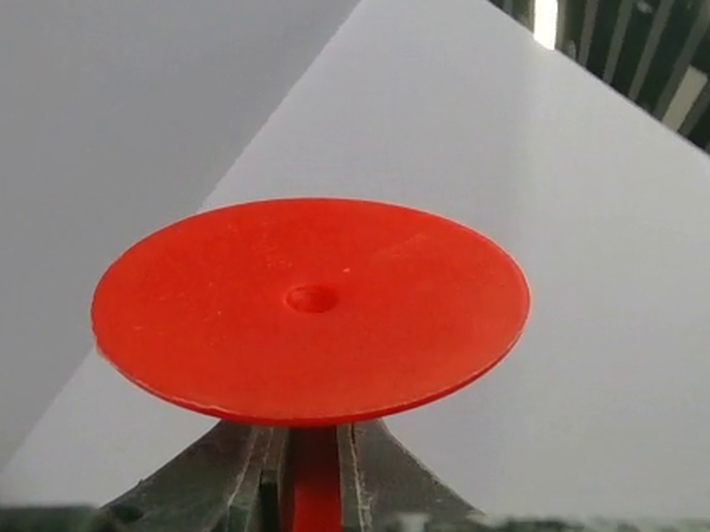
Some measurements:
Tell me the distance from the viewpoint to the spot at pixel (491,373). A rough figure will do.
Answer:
77 cm
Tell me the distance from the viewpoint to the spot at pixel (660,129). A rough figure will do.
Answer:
80 cm
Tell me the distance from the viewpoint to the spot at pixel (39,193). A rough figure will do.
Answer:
65 cm
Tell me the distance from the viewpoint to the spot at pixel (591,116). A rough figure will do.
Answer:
81 cm
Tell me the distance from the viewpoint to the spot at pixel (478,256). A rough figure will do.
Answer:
13 cm
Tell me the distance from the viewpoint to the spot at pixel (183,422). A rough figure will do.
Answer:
83 cm
